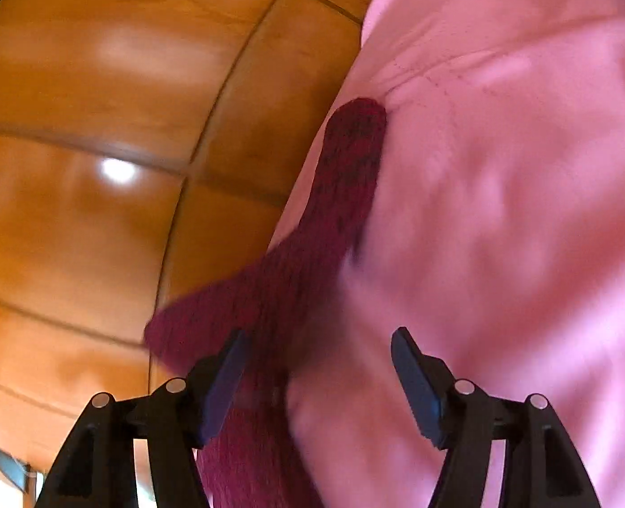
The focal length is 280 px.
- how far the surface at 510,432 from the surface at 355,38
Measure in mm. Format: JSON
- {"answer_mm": 653}
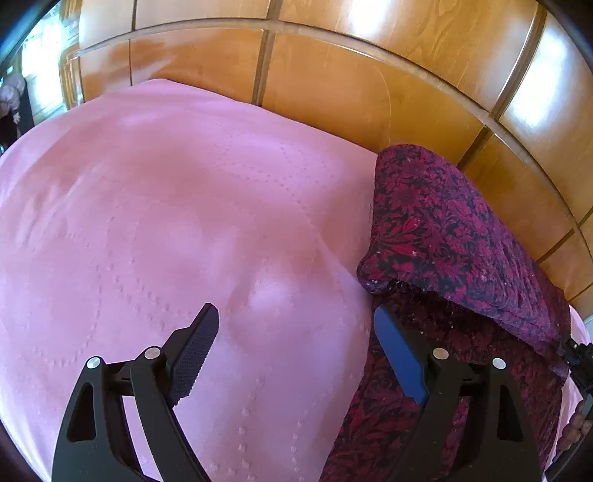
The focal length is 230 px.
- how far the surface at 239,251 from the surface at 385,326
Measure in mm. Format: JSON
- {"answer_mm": 116}
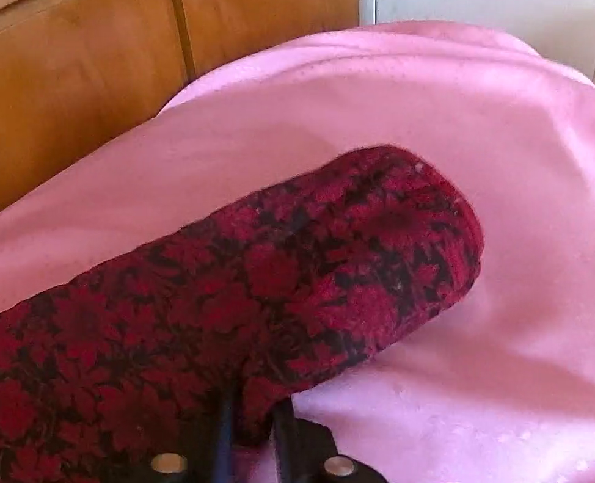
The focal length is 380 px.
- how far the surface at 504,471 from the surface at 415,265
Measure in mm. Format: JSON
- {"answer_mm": 82}
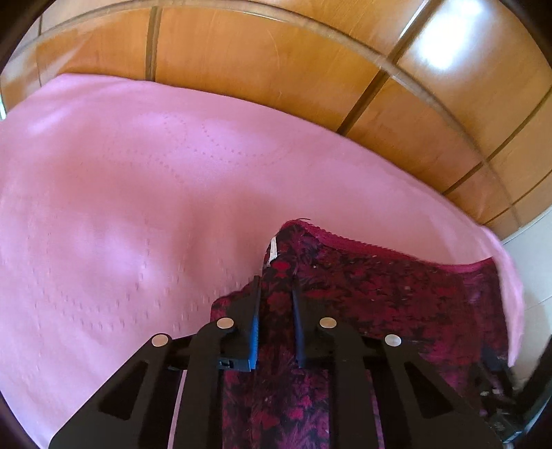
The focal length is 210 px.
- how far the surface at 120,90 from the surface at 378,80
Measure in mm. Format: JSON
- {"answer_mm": 437}
